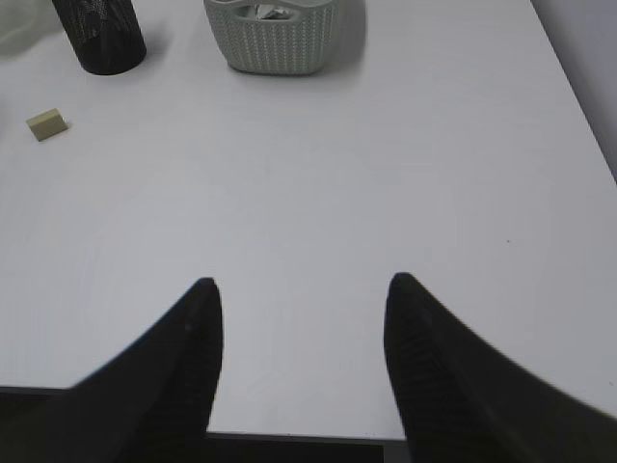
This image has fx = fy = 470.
> If the camera image were mistakenly flipped horizontally, would the tan eraser appear to the left or right of the gripper?
A) right B) left
A)
> Which way should the wrist camera pan, right or left, to bring the tan eraser to the middle of the image?
A) right B) left
B)
